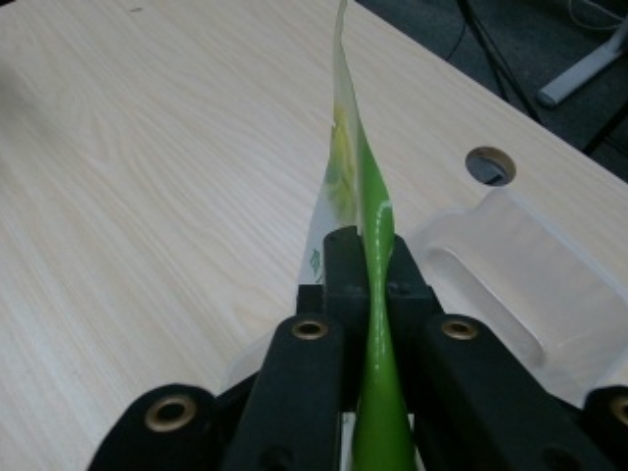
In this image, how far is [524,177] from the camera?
404 millimetres

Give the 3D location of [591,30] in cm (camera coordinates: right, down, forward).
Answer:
(94.6, -69.9, 141.9)

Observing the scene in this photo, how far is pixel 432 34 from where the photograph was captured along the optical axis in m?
1.415

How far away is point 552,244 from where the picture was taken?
0.278 m

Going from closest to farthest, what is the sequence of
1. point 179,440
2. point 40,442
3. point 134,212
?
point 179,440, point 40,442, point 134,212

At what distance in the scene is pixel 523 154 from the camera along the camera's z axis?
41.8 centimetres

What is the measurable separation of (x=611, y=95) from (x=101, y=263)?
1.483 m

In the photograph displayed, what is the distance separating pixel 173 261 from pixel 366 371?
1.025ft

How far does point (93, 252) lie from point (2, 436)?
0.146 m

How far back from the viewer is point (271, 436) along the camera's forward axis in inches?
1.99

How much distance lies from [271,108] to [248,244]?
15.9cm

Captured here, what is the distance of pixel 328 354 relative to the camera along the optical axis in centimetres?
6.6

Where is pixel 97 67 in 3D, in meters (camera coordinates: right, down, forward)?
(-0.240, -0.186, 0.474)

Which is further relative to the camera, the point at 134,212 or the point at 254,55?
the point at 254,55

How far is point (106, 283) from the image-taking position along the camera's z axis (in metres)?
0.355

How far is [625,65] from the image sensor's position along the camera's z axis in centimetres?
132.8

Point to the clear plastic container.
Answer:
(534, 285)

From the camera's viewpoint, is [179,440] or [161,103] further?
[161,103]
